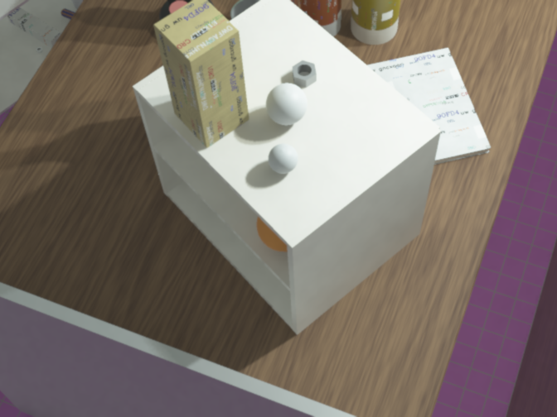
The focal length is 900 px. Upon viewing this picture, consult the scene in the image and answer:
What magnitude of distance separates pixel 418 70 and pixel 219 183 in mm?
484

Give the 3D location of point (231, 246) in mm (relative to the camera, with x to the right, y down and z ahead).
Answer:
(-77, 63, 1478)

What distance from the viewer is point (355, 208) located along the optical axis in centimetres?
120.5

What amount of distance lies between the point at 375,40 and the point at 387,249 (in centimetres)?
45.5

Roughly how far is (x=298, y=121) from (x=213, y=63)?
0.624 ft

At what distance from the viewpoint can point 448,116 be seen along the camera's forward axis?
1.584m

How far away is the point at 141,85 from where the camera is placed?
1.286 meters

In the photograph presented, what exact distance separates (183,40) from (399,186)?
380 mm

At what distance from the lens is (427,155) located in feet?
4.127

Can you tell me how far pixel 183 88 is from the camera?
1.151 m

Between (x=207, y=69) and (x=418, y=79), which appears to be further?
(x=418, y=79)

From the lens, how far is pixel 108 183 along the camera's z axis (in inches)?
61.45

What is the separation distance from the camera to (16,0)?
92.35 inches

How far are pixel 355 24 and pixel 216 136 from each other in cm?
55.9

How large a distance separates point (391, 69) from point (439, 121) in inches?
5.53

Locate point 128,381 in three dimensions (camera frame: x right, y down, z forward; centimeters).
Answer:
(-24.1, 28.0, 144.9)

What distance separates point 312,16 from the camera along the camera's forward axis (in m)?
1.647

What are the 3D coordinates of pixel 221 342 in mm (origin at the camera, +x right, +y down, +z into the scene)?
(-89, 211, 1407)

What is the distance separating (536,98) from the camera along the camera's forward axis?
250.8cm
